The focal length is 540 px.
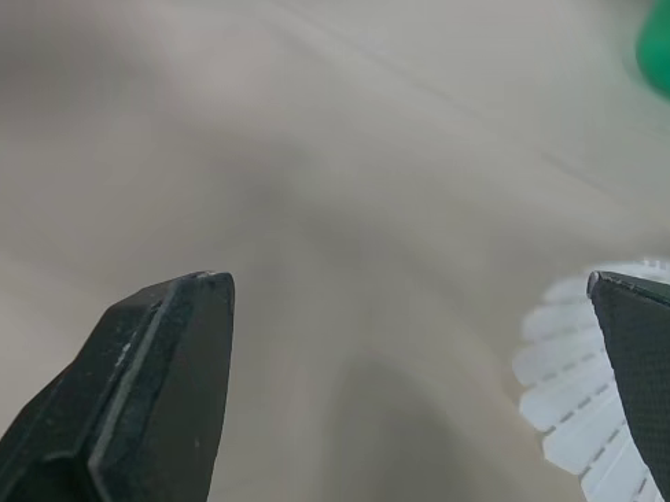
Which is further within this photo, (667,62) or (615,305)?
(667,62)

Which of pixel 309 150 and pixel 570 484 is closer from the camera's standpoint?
pixel 570 484

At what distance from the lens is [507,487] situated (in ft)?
0.38

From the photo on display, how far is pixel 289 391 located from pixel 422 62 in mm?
162

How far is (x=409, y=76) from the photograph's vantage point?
0.22m

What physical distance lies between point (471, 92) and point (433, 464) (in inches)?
6.01

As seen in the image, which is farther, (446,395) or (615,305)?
(446,395)

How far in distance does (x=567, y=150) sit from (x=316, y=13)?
0.14 m

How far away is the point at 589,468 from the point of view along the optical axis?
0.12 meters

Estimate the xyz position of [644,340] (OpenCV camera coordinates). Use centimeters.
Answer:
(4.9, 1.4, 8.2)

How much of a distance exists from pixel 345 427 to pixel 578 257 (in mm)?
88

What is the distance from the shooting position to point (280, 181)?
0.582 ft

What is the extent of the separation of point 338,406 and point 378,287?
3.7 cm

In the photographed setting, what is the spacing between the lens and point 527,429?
0.12 m

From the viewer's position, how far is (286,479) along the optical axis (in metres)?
0.11

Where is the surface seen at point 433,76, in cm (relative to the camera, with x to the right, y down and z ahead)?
(4.1, -7.4, 22.3)

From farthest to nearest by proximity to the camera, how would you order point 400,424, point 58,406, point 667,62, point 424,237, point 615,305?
point 667,62 > point 424,237 > point 400,424 > point 615,305 > point 58,406

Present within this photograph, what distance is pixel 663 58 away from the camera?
211 mm

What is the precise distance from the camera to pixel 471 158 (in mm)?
189

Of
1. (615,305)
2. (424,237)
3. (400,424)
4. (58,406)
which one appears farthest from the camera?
(424,237)

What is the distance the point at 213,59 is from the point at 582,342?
18.0cm

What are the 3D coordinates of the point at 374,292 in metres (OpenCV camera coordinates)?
(0.011, 0.011, 0.148)

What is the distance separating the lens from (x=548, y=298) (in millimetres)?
149
